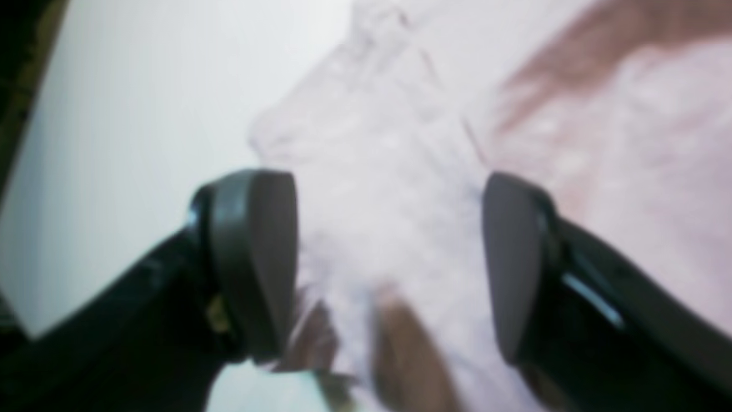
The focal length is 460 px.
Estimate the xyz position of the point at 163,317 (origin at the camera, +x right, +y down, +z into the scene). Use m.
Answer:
(-0.033, 0.018, 0.076)

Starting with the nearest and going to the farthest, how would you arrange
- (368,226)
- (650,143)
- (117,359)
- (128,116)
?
(117,359)
(650,143)
(368,226)
(128,116)

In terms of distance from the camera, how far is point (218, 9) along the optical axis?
0.337 meters

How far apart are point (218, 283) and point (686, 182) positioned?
0.496ft

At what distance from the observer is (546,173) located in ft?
0.584

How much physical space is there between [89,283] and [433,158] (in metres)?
0.323

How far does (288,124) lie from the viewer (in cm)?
26.7

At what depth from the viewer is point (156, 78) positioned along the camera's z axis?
374 mm

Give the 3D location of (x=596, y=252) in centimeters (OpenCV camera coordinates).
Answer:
(4.2, 0.8, 8.0)

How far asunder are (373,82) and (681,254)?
6.16 inches

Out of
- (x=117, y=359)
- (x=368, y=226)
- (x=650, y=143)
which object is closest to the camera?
(x=117, y=359)

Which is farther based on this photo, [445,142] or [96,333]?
[445,142]

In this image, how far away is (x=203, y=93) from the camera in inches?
12.97

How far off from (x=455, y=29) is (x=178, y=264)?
6.95 inches

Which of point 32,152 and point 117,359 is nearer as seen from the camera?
point 117,359

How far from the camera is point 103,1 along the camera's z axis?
0.458m

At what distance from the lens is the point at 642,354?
61mm

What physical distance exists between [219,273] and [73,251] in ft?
1.295

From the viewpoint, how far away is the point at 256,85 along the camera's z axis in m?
0.295

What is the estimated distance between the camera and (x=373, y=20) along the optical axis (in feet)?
0.791

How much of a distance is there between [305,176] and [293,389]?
0.372 feet

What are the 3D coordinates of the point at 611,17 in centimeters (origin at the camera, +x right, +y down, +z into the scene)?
(9.2, -7.0, 17.1)

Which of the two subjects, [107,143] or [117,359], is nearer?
[117,359]
